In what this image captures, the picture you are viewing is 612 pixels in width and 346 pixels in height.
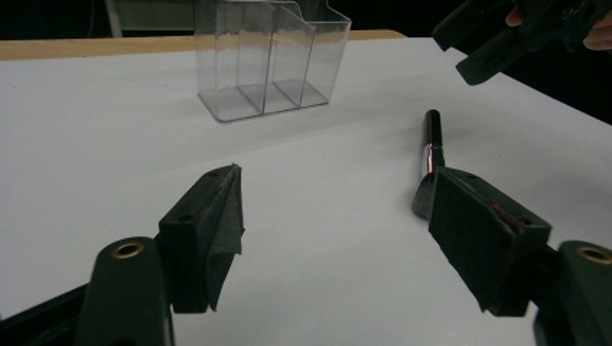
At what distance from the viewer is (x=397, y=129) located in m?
0.329

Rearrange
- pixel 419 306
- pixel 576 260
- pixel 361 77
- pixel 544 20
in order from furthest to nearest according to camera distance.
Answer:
pixel 361 77, pixel 544 20, pixel 419 306, pixel 576 260

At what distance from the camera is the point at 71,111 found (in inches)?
9.75

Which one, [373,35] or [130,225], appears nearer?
[130,225]

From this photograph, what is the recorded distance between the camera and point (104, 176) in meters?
0.205

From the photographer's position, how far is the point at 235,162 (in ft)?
0.794

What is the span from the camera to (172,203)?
0.199 m

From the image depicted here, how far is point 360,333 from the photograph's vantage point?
0.161 metres

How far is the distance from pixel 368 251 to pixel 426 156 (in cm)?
11.5

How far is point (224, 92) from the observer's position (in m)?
0.258

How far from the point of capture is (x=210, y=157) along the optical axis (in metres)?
0.240

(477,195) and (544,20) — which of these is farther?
(544,20)

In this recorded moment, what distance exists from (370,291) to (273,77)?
0.190 m

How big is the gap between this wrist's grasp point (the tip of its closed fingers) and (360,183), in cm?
14.2

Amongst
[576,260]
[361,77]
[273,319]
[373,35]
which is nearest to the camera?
[576,260]

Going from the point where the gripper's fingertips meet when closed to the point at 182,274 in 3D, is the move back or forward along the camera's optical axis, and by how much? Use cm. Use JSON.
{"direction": "back", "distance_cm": 4.4}

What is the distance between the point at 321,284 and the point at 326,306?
13 mm

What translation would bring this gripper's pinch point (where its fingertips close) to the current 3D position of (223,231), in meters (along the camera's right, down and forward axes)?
(-0.031, 0.008, -0.032)

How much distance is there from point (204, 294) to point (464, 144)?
0.329 m

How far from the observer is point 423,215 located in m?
0.237

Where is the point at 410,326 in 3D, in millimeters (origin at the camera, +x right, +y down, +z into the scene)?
(56, 83, 169)

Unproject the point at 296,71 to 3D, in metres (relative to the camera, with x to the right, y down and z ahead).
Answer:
(-0.009, -0.092, 0.282)

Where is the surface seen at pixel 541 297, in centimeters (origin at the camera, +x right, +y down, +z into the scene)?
(4.9, 2.6, 6.5)

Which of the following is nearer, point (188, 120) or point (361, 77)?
point (188, 120)

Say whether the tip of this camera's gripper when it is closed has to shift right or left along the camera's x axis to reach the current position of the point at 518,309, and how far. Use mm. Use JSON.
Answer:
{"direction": "right", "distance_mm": 39}

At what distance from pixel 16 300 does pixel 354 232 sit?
0.178m

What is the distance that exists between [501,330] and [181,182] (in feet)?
0.714
